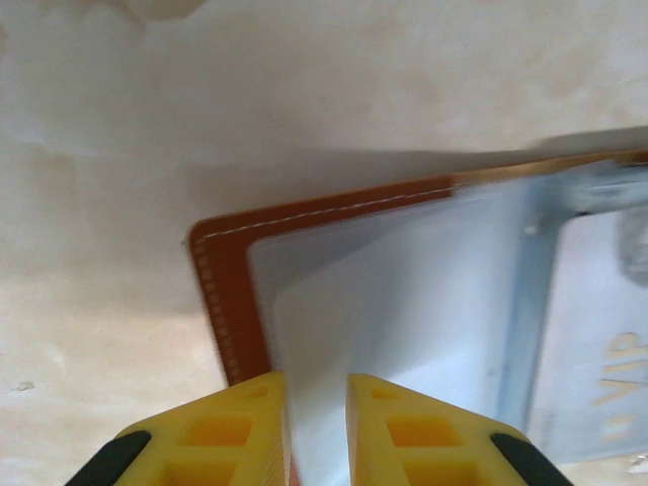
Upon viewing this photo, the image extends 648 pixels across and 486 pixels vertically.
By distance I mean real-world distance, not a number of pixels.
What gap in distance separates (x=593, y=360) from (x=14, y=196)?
153mm

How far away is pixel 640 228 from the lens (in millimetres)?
91

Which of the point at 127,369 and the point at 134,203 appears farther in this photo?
the point at 127,369

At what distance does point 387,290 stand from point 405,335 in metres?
0.01

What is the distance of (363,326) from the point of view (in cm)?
10.2

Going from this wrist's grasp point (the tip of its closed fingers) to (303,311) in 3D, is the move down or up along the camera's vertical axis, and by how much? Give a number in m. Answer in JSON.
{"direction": "up", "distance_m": 0.018}

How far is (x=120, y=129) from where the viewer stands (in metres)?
0.09

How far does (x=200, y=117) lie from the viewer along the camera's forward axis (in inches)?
3.33

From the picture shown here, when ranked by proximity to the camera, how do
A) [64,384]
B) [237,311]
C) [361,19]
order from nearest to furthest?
[361,19]
[237,311]
[64,384]

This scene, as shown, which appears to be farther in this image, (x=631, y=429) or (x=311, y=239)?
(x=631, y=429)

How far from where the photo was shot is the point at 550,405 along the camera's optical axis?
0.12 m

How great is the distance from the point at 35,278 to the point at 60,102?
0.05m

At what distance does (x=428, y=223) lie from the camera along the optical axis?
0.304 feet

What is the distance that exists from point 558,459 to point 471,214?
94 millimetres

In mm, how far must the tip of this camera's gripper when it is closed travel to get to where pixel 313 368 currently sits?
10

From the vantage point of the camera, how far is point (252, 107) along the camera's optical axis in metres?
0.08

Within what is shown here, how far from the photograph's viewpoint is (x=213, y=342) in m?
0.11

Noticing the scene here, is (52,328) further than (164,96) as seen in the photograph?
Yes

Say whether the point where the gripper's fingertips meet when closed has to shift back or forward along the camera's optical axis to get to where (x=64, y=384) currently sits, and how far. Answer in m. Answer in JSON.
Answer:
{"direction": "forward", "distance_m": 0.025}

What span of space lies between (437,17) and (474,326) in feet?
0.24

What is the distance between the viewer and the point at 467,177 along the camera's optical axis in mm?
91

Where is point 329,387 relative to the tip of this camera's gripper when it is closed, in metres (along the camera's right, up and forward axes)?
(0.002, -0.003, 0.012)

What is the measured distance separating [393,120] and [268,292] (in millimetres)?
49

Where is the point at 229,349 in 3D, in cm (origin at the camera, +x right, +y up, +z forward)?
(-2.3, -2.6, 10.2)

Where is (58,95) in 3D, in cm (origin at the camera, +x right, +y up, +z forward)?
(-5.4, 3.1, 8.2)

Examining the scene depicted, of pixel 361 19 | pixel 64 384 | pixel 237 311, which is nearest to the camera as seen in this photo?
pixel 361 19

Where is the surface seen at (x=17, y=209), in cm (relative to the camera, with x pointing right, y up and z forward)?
(-7.1, 0.9, 9.3)
